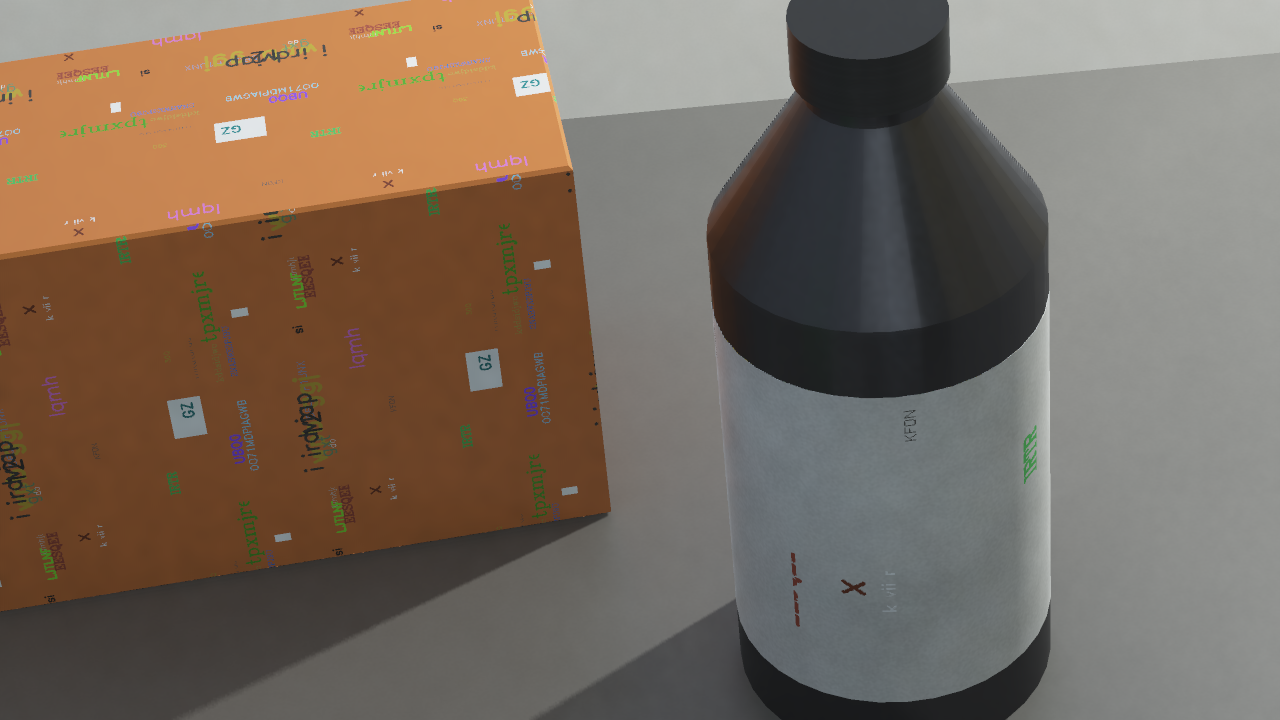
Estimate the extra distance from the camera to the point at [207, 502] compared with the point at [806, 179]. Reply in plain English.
Something like 113 millimetres.
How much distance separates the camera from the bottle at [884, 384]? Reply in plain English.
Roughly 669 millimetres from the viewpoint.
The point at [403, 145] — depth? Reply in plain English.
Looks like 744 millimetres.
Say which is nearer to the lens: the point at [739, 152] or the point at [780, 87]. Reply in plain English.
The point at [739, 152], I think.
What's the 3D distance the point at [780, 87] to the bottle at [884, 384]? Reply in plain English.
Looks like 507 millimetres.
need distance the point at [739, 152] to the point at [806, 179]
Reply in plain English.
approx 235 millimetres
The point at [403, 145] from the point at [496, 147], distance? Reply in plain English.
I get 20 millimetres.
